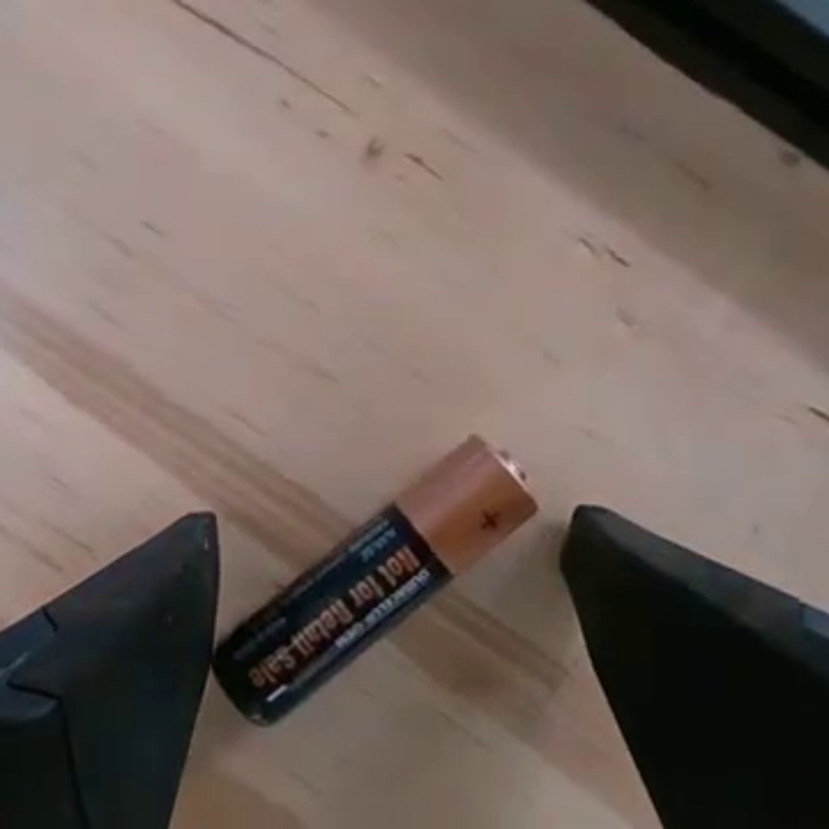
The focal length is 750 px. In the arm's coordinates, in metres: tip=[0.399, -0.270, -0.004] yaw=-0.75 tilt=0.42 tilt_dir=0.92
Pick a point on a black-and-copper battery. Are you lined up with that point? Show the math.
Black-and-copper battery: at (371, 583)
Going straight down, the gripper lands at: (406, 544)
Error right in the picture ~ -0.004 m
Error up in the picture ~ -0.006 m
Picture right, in the arm's axes = (cos(yaw), sin(yaw)) = (cos(-0.75), sin(-0.75)) = (0.732, -0.682)
Picture up, in the arm's axes = (-sin(yaw), cos(yaw)) = (0.682, 0.732)
Move = error right * picture right + error up * picture up = -0.004 * (0.732, -0.682) + (-0.006) * (0.682, 0.732) = (-0.007, -0.002) m
Goal = tip + move = (0.399, -0.270) + (-0.007, -0.002) = (0.392, -0.272) m
Distance to move = sqrt((-0.007)**2 + (-0.002)**2) = 0.007 m
Lined up (within 0.02 m)? 0.007 < 0.02, so yes
